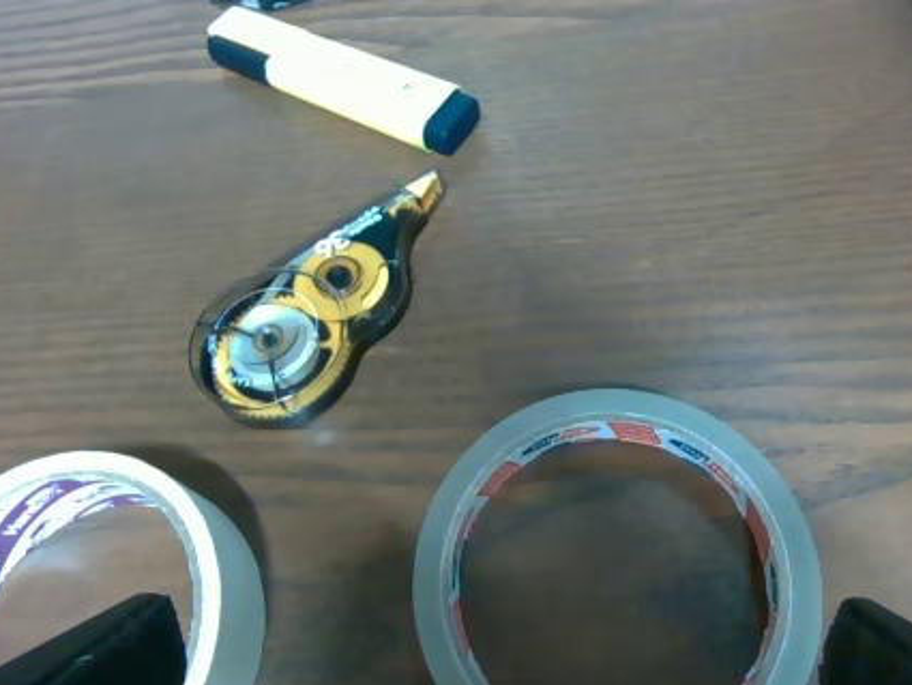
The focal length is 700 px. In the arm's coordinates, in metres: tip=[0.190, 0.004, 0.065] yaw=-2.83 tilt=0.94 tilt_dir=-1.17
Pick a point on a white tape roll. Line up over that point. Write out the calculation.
White tape roll: pixel (604, 415)
Spot straight below the gripper: (531, 683)
Error right in the picture ≈ 0.021 m
Error up in the picture ≈ 0.063 m
Picture right, in the arm's axes = (cos(yaw), sin(yaw)) = (cos(-2.83), sin(-2.83)) = (-0.952, -0.307)
Picture up, in the arm's axes = (-sin(yaw), cos(yaw)) = (0.307, -0.952)
Move = error right * picture right + error up * picture up = 0.021 * (-0.952, -0.307) + 0.063 * (0.307, -0.952) = (-0.001, -0.066) m
Goal = tip + move = (0.190, 0.004) + (-0.001, -0.066) = (0.189, -0.062) m
Distance to move = sqrt((-0.001)^2 + (-0.066)^2) = 0.066 m
Lined up before moving (within 0.02 m)? 0.066 >= 0.02, so no
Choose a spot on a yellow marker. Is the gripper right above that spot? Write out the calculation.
Yellow marker: pixel (385, 95)
Spot straight below the gripper: (531, 683)
Error right in the picture ≈ -0.047 m
Error up in the picture ≈ 0.188 m
Picture right, in the arm's axes = (cos(yaw), sin(yaw)) = (cos(-2.83), sin(-2.83)) = (-0.952, -0.307)
Picture up, in the arm's axes = (-sin(yaw), cos(yaw)) = (0.307, -0.952)
Move = error right * picture right + error up * picture up = -0.047 * (-0.952, -0.307) + 0.188 * (0.307, -0.952) = (0.102, -0.165) m
Goal = tip + move = (0.190, 0.004) + (0.102, -0.165) = (0.292, -0.161) m
Distance to move = sqrt(0.102^2 + (-0.165)^2) = 0.194 m
Lined up (within 0.02 m)? 0.194 >= 0.02, so no
